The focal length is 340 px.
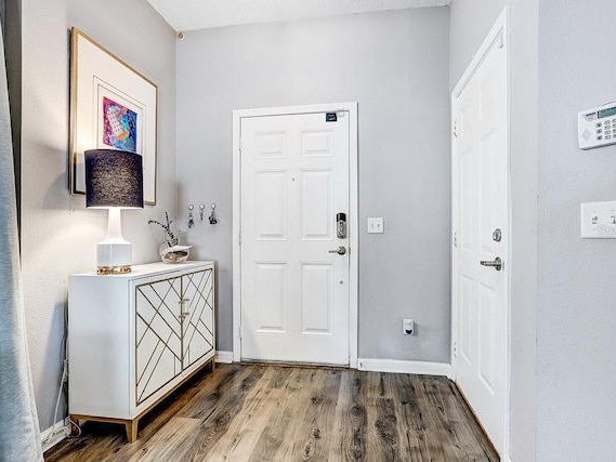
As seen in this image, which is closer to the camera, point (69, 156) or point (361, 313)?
point (69, 156)

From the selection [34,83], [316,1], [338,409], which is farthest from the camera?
[316,1]

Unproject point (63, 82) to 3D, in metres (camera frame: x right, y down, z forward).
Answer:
(-1.24, -0.75, 1.78)

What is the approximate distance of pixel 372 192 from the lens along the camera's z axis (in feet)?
8.32

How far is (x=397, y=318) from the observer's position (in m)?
2.50

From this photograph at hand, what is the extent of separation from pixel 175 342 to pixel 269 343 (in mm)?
809

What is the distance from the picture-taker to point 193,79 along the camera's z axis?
280cm

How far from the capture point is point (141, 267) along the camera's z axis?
6.94 ft

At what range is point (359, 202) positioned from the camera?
2.55 metres

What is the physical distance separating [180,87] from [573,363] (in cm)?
301

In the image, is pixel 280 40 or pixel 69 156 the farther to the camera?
pixel 280 40

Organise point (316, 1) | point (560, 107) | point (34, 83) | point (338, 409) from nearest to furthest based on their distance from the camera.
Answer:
point (560, 107) < point (34, 83) < point (338, 409) < point (316, 1)

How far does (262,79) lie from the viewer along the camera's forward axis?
2.69 meters

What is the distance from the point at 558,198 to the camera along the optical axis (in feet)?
3.72

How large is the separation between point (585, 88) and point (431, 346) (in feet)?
6.22

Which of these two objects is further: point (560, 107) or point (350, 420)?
point (350, 420)

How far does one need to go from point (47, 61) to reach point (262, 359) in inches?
89.5

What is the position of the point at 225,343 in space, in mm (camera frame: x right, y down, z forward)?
(-652, 898, 2757)

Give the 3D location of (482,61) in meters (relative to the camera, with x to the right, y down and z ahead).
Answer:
(0.90, -0.88, 1.75)

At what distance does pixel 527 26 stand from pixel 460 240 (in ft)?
4.27

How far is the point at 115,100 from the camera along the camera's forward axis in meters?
2.12

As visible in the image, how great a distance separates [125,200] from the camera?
5.82 ft

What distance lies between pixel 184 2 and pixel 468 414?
3244mm
